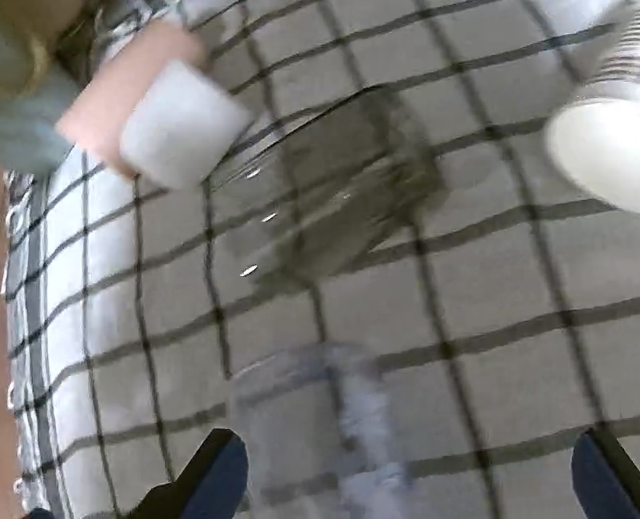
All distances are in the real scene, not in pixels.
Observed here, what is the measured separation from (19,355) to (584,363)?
423mm

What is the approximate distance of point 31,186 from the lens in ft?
1.428

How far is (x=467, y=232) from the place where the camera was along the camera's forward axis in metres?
0.231

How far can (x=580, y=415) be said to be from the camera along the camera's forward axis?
18.4 cm

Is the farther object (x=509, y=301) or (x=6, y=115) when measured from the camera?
(x=6, y=115)

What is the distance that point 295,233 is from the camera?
26.9 centimetres

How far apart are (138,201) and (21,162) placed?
0.523 ft

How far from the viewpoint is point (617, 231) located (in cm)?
19.9

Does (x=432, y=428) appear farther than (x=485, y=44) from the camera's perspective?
No

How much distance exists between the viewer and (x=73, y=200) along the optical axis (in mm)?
387

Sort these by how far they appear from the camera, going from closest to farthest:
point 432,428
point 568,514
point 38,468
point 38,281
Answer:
point 568,514, point 432,428, point 38,468, point 38,281

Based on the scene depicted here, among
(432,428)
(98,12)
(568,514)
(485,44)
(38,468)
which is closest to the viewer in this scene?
(568,514)

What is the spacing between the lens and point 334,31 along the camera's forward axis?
12.21 inches

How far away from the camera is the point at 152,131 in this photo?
0.272 m

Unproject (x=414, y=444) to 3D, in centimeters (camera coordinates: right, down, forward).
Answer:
(4.2, 8.5, 21.3)

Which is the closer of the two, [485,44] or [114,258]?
[485,44]

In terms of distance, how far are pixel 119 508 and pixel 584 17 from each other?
1.390ft

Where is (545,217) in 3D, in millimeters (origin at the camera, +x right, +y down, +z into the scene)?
(106, -21, 216)

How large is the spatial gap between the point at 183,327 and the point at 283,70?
17.8 cm

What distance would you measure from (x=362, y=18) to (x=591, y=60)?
0.150 meters

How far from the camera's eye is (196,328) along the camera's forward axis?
286 millimetres

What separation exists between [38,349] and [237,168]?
227mm

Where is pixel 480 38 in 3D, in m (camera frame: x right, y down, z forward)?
(0.089, -0.133, 0.262)
